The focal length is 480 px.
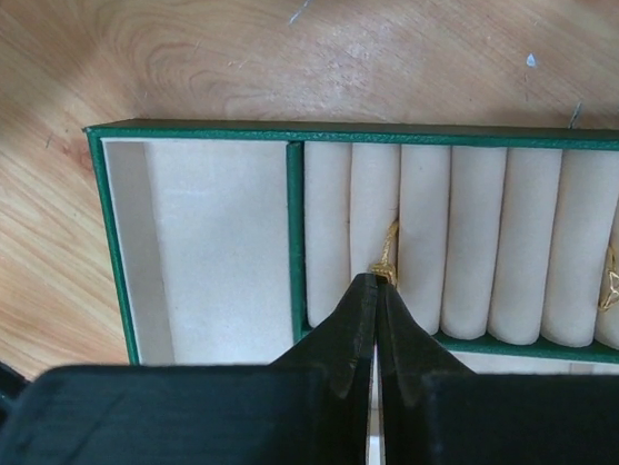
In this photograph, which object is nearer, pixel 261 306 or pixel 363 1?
pixel 363 1

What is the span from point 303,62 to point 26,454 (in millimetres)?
144

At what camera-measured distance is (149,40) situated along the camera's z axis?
6.75 inches

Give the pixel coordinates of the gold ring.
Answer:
(385, 263)

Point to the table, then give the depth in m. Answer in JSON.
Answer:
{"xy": [565, 28], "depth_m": 0.132}

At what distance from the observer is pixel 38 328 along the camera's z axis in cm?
23.0

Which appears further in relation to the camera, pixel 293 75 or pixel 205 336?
pixel 205 336

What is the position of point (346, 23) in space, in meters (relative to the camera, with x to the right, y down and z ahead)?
(0.012, -0.066, 0.150)

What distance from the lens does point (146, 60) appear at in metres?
0.174

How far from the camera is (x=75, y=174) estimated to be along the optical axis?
0.648 feet

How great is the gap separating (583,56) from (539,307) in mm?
78

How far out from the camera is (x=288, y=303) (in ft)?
0.612

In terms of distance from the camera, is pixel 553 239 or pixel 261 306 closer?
pixel 553 239

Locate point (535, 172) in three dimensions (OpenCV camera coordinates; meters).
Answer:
(0.065, -0.017, 0.131)

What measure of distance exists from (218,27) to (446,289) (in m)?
0.114

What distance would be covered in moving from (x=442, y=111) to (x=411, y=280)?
5.5cm

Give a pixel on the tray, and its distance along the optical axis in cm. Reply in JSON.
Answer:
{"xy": [198, 130], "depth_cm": 15.4}

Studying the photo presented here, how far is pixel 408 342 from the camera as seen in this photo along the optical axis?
92 mm

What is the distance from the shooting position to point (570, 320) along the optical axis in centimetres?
13.9

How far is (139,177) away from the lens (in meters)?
0.180
